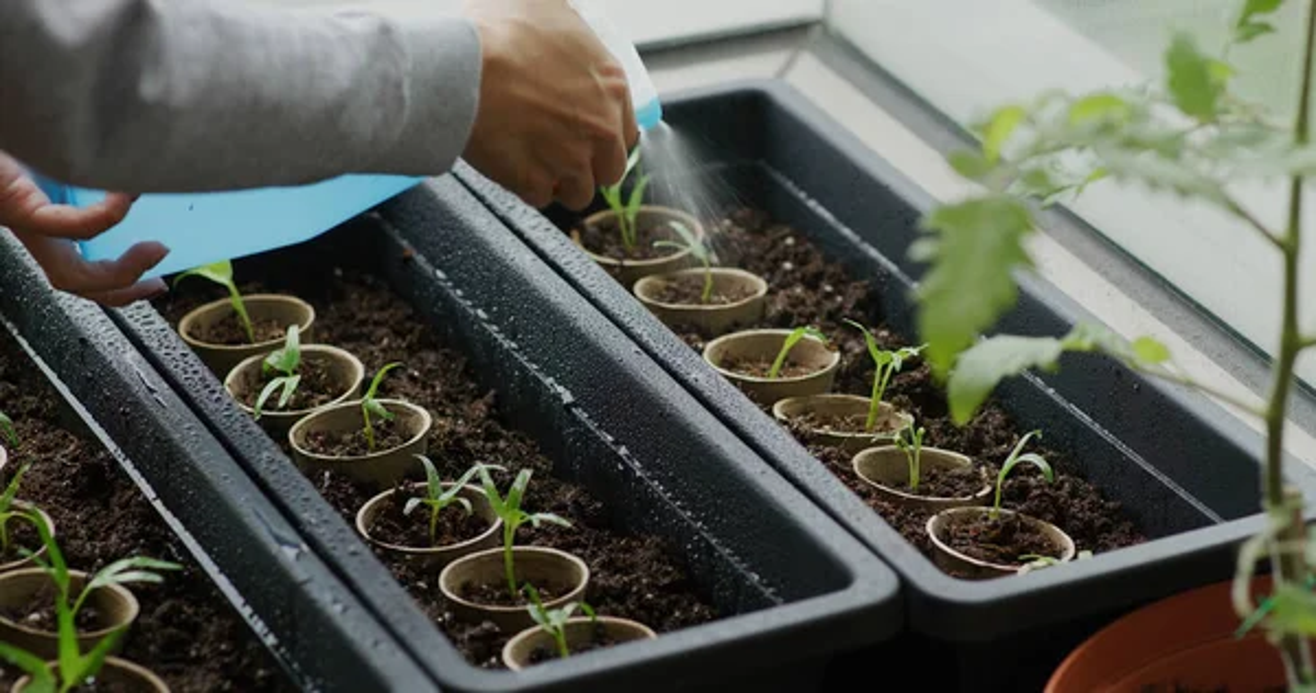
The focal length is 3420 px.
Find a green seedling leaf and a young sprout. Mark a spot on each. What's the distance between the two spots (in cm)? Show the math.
Green seedling leaf: at (968, 273), depth ≈ 116.1 cm
Young sprout: at (512, 516), depth ≈ 154.3 cm
Difference in the image plane ≈ 19.9 cm
Depth difference = 154.3 − 116.1 = 38.2 cm
Distance = √(difference in the image plane² + depth difference²) = √(19.9² + 38.2²) = 43.1 cm
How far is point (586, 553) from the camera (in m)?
1.587
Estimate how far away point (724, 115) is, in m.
1.932
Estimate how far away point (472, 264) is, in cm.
175.4
